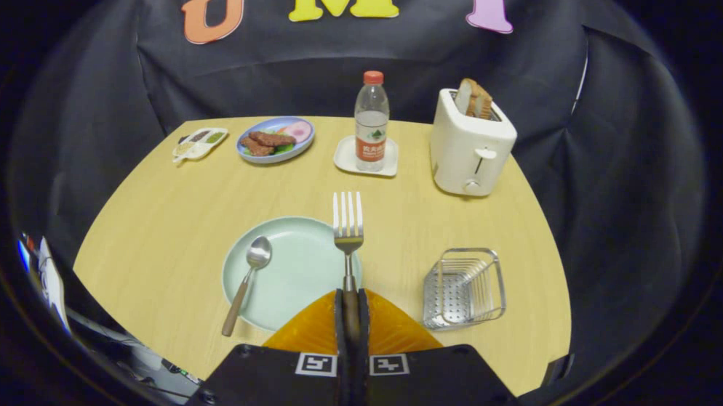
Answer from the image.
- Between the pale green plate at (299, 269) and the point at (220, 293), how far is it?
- around 5.4 in
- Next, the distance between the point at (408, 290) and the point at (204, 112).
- around 39.8 in
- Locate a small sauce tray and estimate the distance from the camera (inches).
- (201, 142), 21.3 in
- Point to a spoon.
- (248, 280)
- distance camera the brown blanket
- can't see any brown blanket
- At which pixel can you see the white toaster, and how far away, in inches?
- (470, 146), 13.5 in
